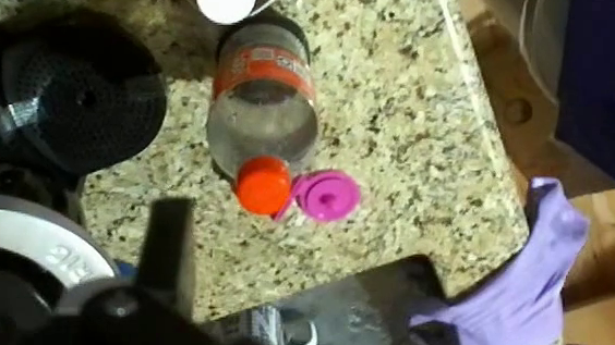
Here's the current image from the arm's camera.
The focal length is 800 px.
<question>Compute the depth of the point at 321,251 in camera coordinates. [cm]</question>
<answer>The point at 321,251 sits 74.5 cm from the camera.</answer>
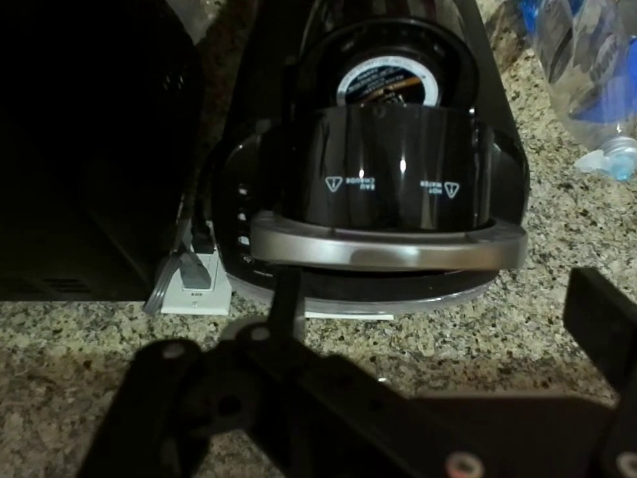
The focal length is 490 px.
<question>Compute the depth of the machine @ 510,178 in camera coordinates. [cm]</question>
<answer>The machine @ 510,178 sits 27.8 cm from the camera.</answer>
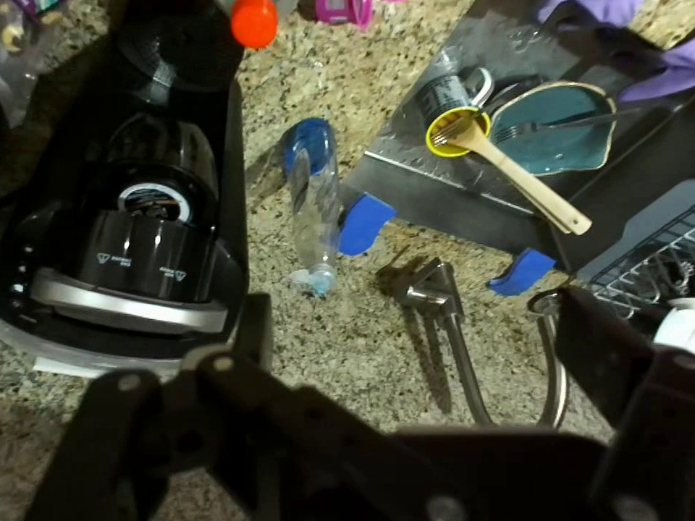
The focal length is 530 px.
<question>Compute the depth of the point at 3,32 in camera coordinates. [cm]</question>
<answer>The point at 3,32 sits 39.2 cm from the camera.</answer>
